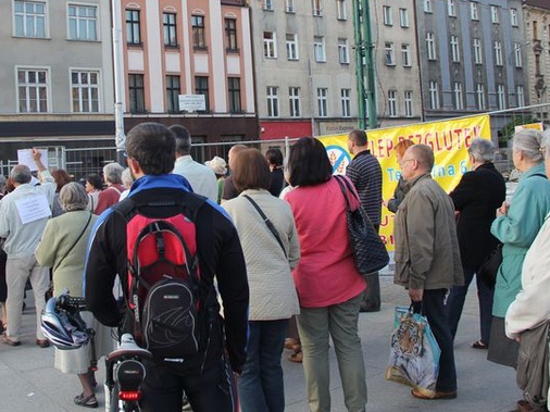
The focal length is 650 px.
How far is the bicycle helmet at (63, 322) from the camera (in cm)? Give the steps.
Edges: (66, 294), (66, 350)
Physical size ≈ 26.0 cm
Size in the image = 350 - 294 = 56 px
Depth = focal length * physical size / size in the image = 650 * 26.0 / 56 = 301.8 cm
